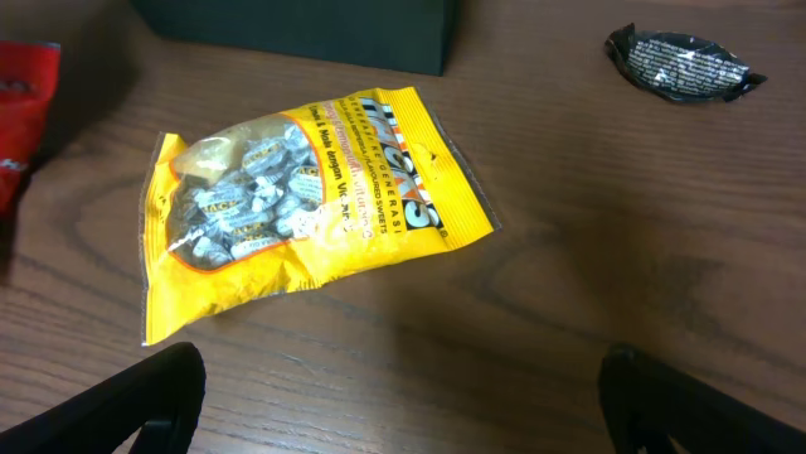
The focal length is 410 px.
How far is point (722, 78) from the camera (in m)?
0.218
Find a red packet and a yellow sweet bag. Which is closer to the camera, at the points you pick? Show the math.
Red packet: at (29, 61), depth ≈ 23.5 cm
Yellow sweet bag: at (325, 193), depth ≈ 18.8 cm
Comparison: 18.8 < 23.5
Closer to the camera: yellow sweet bag
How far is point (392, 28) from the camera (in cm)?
22.6
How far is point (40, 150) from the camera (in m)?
0.252
